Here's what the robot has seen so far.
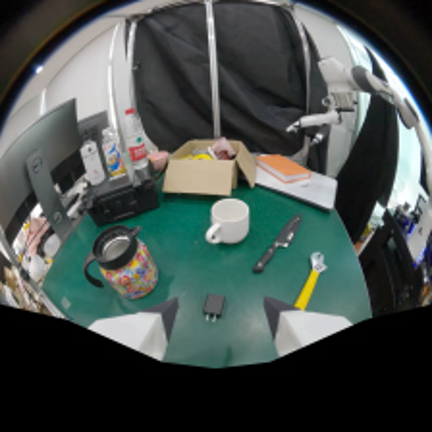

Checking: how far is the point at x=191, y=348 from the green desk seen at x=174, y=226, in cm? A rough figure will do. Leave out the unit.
34
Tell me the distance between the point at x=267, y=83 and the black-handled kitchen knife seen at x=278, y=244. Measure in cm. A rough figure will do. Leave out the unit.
79
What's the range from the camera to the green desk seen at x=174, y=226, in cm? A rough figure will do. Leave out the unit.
48
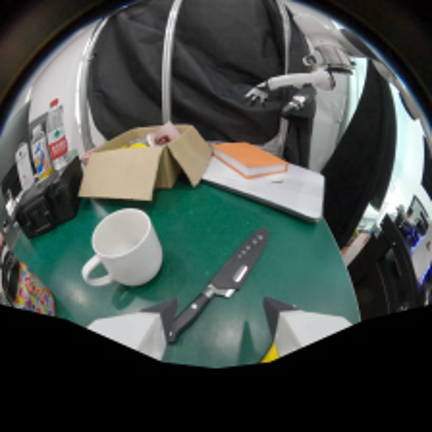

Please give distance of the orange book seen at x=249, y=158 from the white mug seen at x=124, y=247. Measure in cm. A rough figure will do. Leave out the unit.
39
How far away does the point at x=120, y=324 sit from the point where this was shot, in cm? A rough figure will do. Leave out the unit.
7
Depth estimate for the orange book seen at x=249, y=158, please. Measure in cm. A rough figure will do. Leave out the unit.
46
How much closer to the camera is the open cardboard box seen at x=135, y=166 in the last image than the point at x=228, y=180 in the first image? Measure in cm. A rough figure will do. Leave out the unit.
20
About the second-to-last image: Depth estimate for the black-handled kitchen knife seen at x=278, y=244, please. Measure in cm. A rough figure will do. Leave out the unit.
40
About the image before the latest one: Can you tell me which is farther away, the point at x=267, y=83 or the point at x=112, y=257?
point at x=267, y=83
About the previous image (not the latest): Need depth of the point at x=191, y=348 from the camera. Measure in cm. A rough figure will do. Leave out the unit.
23
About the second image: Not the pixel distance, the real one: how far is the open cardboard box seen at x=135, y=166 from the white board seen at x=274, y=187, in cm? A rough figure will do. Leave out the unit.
33
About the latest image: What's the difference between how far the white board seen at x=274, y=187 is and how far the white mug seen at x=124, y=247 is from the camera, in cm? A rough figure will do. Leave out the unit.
15
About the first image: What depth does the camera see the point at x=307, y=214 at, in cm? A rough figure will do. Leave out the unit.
49
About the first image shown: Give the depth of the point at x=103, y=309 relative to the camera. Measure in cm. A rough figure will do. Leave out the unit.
27
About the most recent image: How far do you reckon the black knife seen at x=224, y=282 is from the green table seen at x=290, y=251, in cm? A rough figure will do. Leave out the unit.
14
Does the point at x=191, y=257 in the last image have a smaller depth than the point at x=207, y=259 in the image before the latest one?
yes
